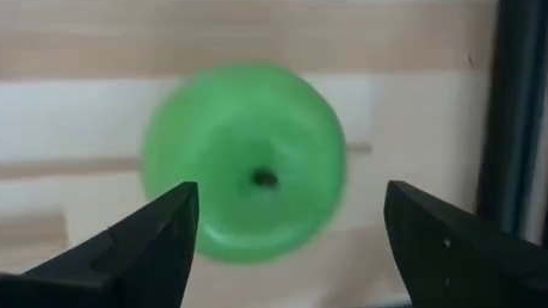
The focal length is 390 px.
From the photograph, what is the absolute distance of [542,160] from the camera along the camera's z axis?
0.254m

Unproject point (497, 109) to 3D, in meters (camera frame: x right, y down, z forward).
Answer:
(0.130, -0.026, 0.232)

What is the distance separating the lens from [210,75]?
0.597 feet

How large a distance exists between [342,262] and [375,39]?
0.414 feet

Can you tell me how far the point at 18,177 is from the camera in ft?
0.561

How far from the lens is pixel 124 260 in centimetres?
6.3

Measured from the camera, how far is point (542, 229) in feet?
0.888

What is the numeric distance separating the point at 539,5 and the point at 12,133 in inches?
10.76

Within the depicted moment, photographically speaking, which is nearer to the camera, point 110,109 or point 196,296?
point 110,109

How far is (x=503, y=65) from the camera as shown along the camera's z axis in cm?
22.3

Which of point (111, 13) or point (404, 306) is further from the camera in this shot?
point (404, 306)

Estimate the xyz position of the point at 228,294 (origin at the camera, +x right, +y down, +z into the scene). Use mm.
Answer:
(-25, 77, 217)

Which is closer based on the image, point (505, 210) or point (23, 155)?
point (23, 155)

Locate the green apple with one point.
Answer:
(245, 164)

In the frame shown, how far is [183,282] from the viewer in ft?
0.302

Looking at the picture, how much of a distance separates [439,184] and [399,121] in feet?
0.166

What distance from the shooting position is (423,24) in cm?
20.5

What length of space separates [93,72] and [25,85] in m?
0.029
